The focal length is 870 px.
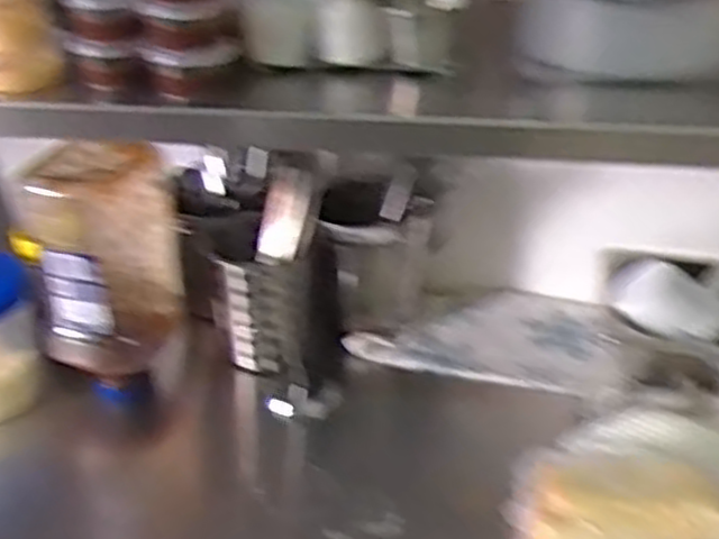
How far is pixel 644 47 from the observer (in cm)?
58.2

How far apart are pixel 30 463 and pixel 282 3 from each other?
466mm

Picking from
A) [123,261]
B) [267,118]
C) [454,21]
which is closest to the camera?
[267,118]

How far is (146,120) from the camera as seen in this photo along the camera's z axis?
547mm

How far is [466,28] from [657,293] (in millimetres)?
321

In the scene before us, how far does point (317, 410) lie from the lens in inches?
30.31

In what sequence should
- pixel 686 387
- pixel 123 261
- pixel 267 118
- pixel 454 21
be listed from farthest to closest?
pixel 686 387 > pixel 123 261 > pixel 454 21 > pixel 267 118

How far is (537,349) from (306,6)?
414 millimetres

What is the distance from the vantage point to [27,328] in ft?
2.378

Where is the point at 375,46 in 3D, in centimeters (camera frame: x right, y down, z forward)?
(1.1, -15.1, 59.1)

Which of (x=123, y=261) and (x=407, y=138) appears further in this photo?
(x=123, y=261)

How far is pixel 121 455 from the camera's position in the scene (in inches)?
31.29

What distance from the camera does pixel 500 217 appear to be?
873 mm

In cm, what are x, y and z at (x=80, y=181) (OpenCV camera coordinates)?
(-21.5, -6.8, 66.4)

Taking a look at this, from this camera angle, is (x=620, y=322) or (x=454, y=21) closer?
(x=454, y=21)

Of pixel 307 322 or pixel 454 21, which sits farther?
pixel 307 322

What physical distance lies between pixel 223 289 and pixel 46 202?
17.4 cm

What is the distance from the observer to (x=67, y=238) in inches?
28.05

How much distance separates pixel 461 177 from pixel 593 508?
355 millimetres

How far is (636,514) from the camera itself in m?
0.558

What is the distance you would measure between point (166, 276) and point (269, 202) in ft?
0.458

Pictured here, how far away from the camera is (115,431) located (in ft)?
2.587

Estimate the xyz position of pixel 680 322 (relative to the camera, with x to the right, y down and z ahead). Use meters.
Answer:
(0.276, 0.046, 0.765)
